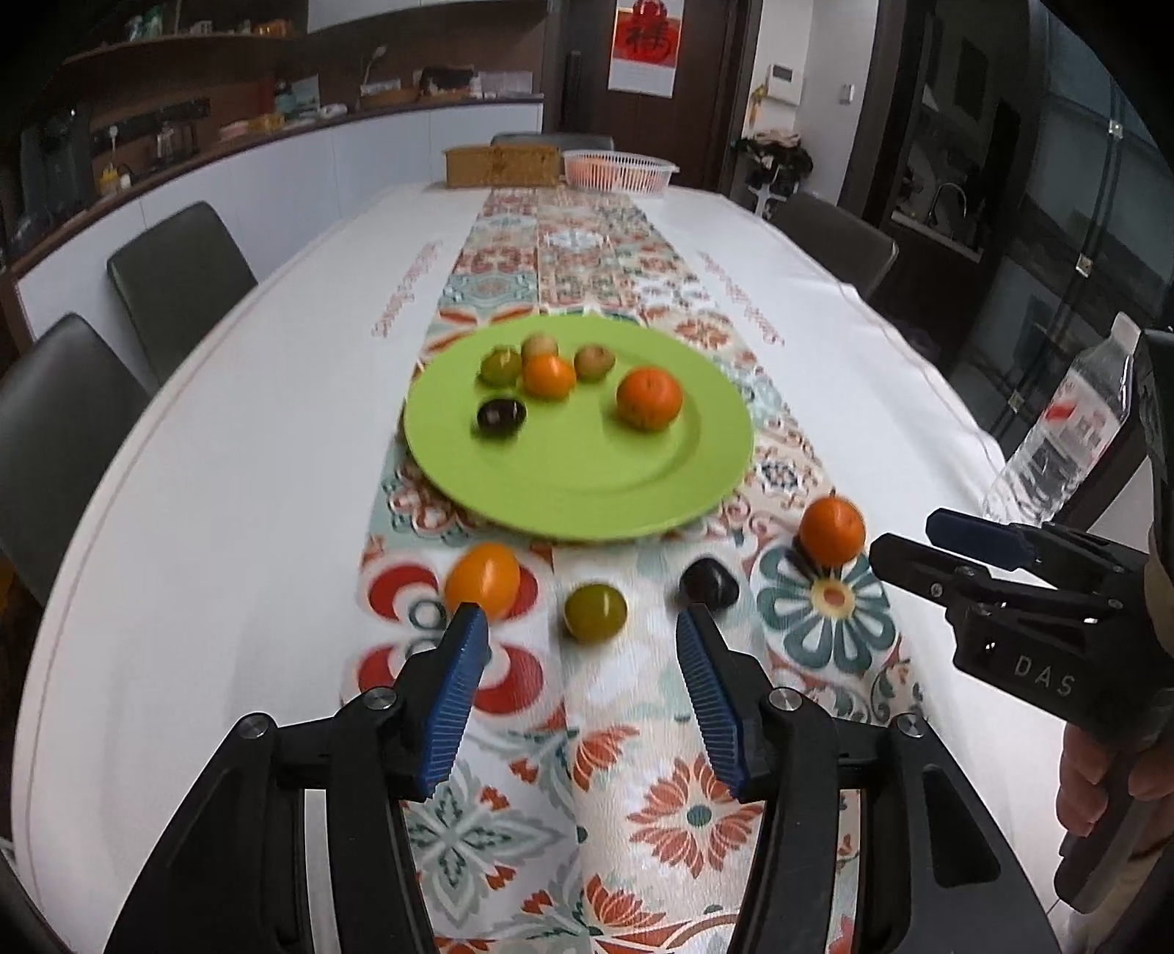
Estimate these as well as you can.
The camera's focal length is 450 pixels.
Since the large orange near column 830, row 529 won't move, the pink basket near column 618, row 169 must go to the right in the image to meet it.
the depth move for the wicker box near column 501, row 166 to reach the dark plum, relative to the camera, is closer
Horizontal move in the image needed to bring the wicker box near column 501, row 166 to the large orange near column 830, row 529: right.
